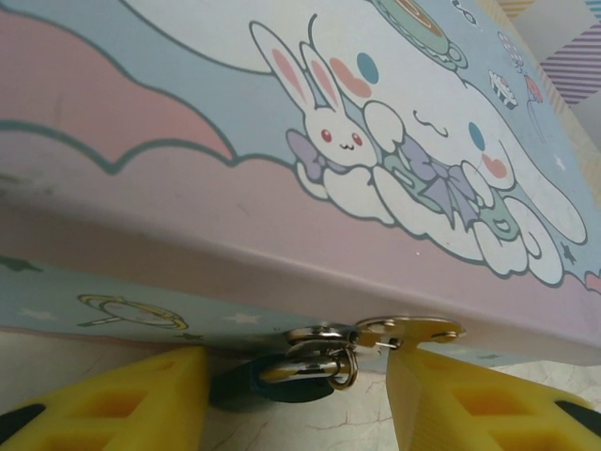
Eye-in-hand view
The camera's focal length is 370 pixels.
Tell me how far into the scene the surface at (195, 346) sits, measured from the camera. Report lengths in millimetres. -> Depth: 97 mm.
What is the depth value of the surface at (566, 232) (millimetres)? -> Around 95 mm.
Estimate depth: the padlock at pixel (299, 374). Report lengths in millimetres. -> Looks like 79 mm.
